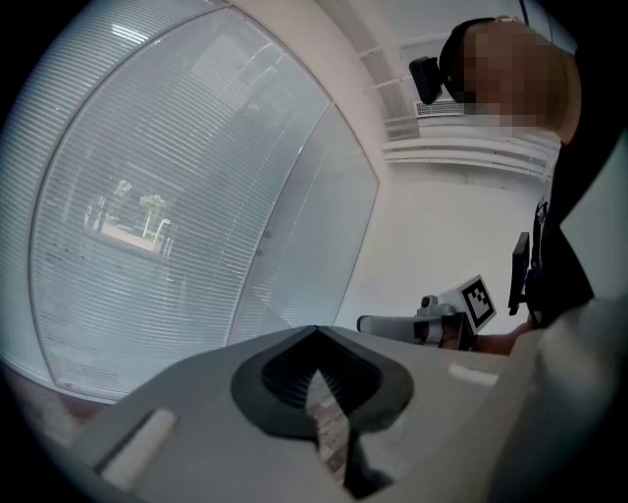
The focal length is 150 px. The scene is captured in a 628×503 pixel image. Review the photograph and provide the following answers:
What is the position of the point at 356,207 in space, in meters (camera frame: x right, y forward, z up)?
(0.423, 1.474, 0.453)

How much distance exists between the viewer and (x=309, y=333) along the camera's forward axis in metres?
0.088

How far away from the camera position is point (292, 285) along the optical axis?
3.318 feet

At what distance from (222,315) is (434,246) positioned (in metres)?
1.978

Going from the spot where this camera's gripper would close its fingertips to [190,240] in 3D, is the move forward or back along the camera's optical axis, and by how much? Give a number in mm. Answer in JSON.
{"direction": "forward", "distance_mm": 419}

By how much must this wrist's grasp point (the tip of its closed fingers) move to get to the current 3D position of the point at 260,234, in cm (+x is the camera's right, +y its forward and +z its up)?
(-31.1, 67.0, 14.7)

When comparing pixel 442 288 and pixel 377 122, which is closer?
pixel 442 288

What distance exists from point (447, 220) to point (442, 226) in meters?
0.120

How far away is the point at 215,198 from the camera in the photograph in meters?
0.577

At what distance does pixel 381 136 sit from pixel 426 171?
827mm

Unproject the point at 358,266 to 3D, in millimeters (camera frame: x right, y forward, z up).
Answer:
(495, 1672, -178)

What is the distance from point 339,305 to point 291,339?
5.168 feet

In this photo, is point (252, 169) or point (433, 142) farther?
point (433, 142)

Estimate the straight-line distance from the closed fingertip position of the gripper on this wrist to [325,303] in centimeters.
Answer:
130.5

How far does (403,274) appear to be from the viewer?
1437 mm

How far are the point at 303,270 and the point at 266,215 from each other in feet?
1.563

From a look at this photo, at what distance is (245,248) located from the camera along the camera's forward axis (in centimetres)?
73.3

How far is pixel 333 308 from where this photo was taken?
4.795 feet

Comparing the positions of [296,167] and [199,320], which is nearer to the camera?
[199,320]

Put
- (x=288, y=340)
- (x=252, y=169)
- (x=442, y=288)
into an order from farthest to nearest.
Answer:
1. (x=442, y=288)
2. (x=252, y=169)
3. (x=288, y=340)

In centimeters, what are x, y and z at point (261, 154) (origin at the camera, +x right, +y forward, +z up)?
(-29.0, 68.4, 51.7)

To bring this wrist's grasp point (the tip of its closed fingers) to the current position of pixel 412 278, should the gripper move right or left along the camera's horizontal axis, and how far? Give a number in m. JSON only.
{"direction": "right", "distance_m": 1.008}

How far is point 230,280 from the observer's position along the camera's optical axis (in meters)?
0.692

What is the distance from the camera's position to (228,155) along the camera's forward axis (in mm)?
566

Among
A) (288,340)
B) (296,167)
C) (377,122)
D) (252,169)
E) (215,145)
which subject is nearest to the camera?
(288,340)

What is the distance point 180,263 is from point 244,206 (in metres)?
0.403

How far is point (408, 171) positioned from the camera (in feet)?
5.975
